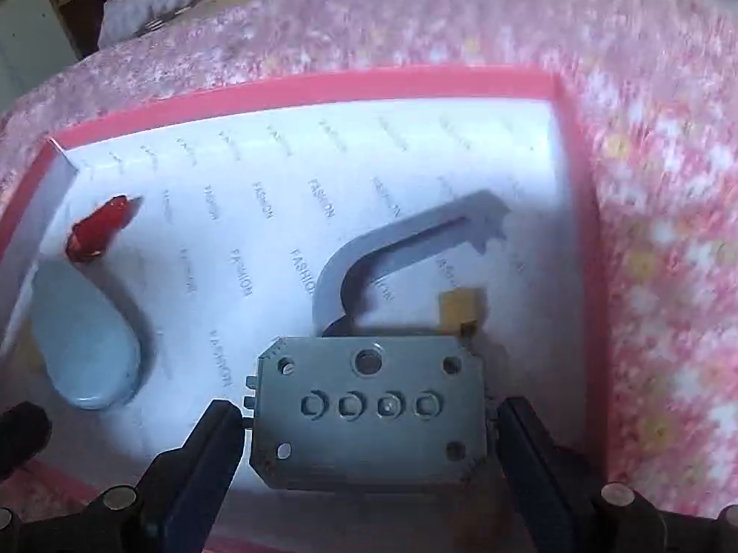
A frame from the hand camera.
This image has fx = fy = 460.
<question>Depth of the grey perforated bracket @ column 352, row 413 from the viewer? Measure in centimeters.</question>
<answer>The camera is 11.3 centimeters from the grey perforated bracket @ column 352, row 413.</answer>
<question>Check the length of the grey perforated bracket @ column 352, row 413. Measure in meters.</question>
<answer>About 0.060 meters.</answer>
